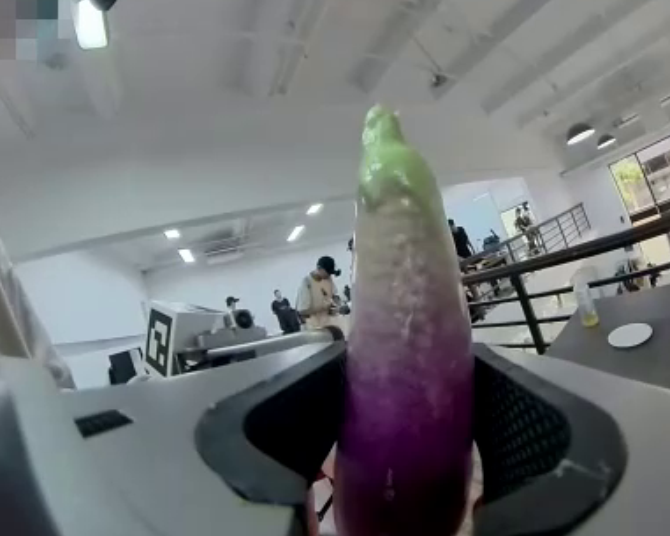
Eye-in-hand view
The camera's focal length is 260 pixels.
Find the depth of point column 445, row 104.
around 12.2ft
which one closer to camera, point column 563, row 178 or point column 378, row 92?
point column 378, row 92
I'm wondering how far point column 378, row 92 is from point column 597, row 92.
around 17.1ft
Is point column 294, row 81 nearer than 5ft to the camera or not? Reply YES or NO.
NO
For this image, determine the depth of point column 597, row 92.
around 10.3ft
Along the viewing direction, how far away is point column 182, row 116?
around 7.6ft
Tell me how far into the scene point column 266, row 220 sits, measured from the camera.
around 21.5ft
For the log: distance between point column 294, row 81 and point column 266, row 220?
around 13.9ft
